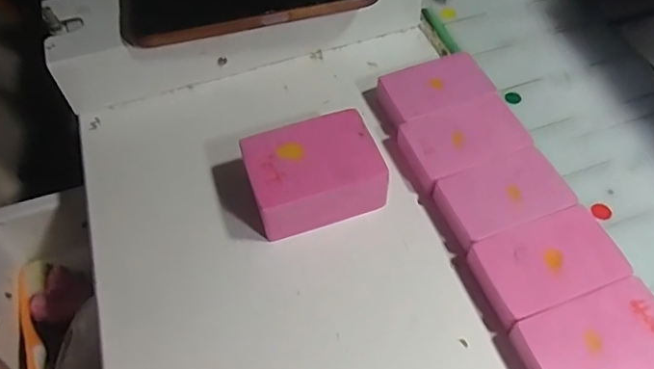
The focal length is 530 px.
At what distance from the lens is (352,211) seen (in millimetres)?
301

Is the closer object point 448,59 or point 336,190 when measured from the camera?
point 336,190

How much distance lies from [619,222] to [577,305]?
68 mm

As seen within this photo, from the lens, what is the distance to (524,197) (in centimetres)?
29.4

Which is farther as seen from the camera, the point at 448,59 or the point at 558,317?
the point at 448,59

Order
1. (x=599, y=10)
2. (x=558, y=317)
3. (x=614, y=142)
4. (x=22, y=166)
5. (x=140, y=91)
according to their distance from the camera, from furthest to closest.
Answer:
(x=22, y=166) > (x=599, y=10) > (x=140, y=91) > (x=614, y=142) > (x=558, y=317)

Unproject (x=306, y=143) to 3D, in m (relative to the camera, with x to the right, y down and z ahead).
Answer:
(-0.011, -0.023, 0.297)

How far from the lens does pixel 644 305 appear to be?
9.90 inches

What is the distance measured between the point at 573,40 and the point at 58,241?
401mm

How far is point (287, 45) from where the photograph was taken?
374 mm

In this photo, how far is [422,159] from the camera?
12.16 inches

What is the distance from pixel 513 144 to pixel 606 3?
0.580 feet

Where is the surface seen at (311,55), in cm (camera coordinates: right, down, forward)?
(-1.1, -9.3, 38.6)

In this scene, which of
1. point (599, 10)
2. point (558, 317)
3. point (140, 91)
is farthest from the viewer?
point (599, 10)

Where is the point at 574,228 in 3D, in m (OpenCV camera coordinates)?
(0.131, 0.023, 0.280)

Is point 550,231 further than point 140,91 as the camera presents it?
No

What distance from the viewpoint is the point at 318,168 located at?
0.288 metres

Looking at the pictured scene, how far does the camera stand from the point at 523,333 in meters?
0.252

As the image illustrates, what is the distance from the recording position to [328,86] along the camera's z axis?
36.8 cm

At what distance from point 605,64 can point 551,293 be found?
193mm

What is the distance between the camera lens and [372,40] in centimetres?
39.5

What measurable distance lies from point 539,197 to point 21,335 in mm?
336

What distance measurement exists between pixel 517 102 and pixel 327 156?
0.141m
